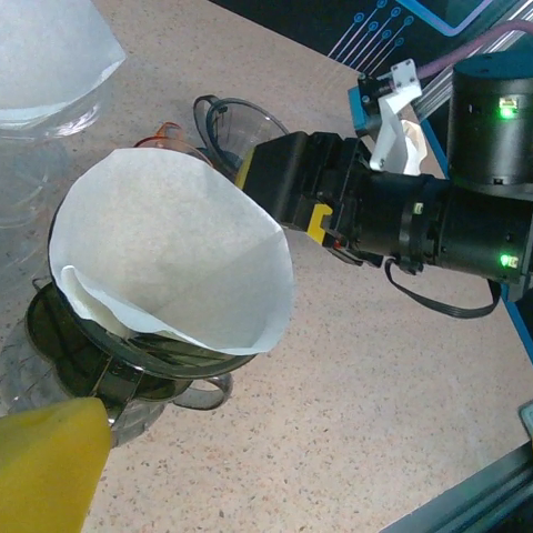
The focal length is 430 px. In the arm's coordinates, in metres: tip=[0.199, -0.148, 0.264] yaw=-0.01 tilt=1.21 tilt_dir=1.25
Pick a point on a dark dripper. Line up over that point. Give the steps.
Dark dripper: at (142, 372)
Going straight down, the gripper lands at: (54, 517)
Error right in the image ≈ -0.015 m (measured parallel to the ground, though from here the point appears right of the landing spot)
Error up in the image ≈ 0.037 m
Image right, in the arm's axes = (cos(yaw), sin(yaw)) = (cos(-0.01), sin(-0.01)) = (1.000, -0.010)
Image up, in the arm's axes = (-sin(yaw), cos(yaw)) = (0.010, 1.000)
Move = error right × image right + error up × image up = -0.015 × (1.000, -0.010) + 0.037 × (0.010, 1.000) = (-0.015, 0.037) m
Goal = tip + move = (0.199, -0.148) + (-0.015, 0.037) = (0.184, -0.111) m
Length of the move = √((-0.015)² + 0.037²) = 0.040 m
Lined up already (within 0.02 m)? 0.040 ≥ 0.02, so no
